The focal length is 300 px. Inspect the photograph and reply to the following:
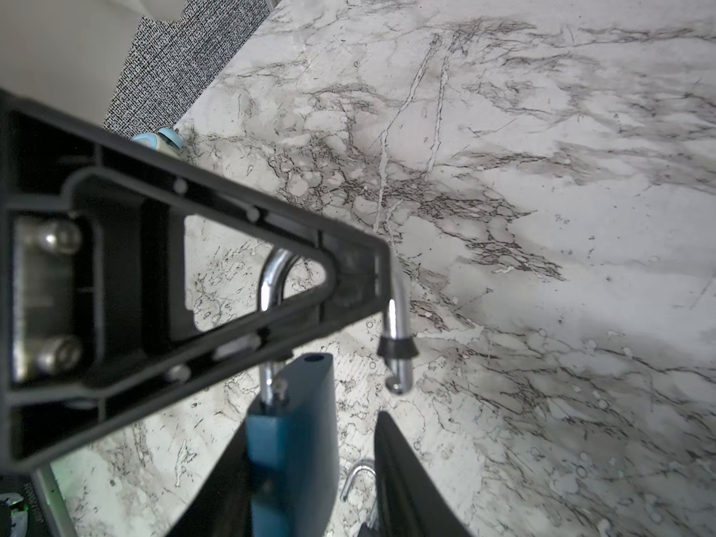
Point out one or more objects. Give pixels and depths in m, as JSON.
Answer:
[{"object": "marble table", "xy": [556, 140], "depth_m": 0.288}, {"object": "blue padlock", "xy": [291, 442], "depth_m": 0.075}]

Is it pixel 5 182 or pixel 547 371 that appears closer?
pixel 5 182

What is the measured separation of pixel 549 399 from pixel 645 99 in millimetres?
255

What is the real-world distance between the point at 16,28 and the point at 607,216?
0.33 m

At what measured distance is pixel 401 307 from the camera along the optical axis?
70 mm

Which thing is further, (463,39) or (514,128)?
(463,39)

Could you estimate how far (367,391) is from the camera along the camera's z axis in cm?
23.8

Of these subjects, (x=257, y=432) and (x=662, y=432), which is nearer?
(x=257, y=432)

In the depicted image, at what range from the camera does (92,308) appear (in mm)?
57

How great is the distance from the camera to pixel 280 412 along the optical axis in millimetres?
75

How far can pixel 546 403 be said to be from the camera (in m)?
0.21

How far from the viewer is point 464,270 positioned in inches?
10.21

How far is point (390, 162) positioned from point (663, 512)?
0.960 feet

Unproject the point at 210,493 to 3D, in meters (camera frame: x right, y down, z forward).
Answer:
(-0.031, 0.045, 0.061)

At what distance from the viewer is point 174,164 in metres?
0.06

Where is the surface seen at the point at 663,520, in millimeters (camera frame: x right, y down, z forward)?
(159, 124, 185)

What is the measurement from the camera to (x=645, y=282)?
0.23 m

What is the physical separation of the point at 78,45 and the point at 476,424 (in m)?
0.26
